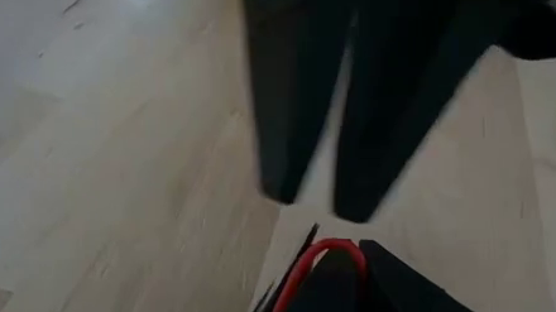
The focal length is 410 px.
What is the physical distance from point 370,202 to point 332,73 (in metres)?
0.03

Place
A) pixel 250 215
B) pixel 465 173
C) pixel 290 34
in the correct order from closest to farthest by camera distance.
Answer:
pixel 290 34 < pixel 250 215 < pixel 465 173

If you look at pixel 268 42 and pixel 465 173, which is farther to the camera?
pixel 465 173

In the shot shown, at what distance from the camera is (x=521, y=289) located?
6.43 inches

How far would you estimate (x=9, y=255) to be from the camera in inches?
6.50

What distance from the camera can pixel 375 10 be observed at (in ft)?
0.23

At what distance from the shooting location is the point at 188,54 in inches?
9.67

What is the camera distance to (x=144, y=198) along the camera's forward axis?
18.3cm

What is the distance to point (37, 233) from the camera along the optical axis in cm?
17.2

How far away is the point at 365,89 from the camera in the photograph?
0.07 metres

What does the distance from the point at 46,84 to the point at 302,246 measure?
15.7cm

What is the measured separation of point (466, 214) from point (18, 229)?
0.20 metres

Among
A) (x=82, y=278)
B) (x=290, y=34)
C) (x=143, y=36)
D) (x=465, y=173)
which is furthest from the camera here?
(x=143, y=36)

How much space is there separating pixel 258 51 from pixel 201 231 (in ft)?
0.36

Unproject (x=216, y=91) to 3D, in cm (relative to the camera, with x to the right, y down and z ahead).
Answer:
(-3.2, -3.4, 22.8)

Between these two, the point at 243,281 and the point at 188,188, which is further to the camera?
the point at 188,188

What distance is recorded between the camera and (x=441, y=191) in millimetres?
194

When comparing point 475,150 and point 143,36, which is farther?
point 143,36

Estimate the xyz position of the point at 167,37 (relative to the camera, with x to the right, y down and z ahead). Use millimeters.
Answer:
(-64, -70, 254)

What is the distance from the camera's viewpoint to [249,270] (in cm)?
16.4

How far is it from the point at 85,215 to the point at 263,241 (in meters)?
0.07

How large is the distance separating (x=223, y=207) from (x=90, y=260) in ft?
0.18

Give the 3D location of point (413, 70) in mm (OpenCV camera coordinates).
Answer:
(25, -16, 74)
